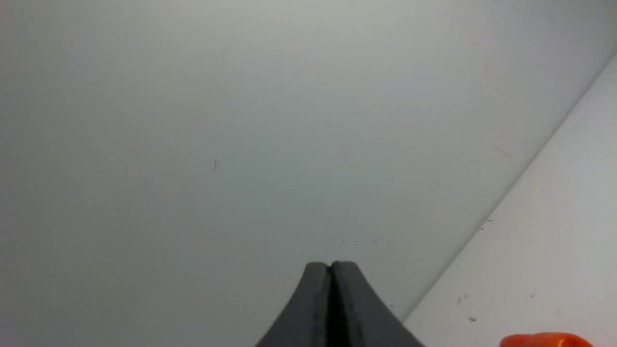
The 3D distance between the tablecloth at [555, 231] and point [370, 64] comes to 14.2 inches.
The image puts the tablecloth at [555, 231] at a depth of 22.5 inches.
Point [90, 271] and point [300, 17] sit about 22.4 inches from each other.
From the viewpoint of this photo, point [300, 17] is 27.3 inches away.
For point [159, 234] versus point [570, 217], closer to the camera is point [570, 217].
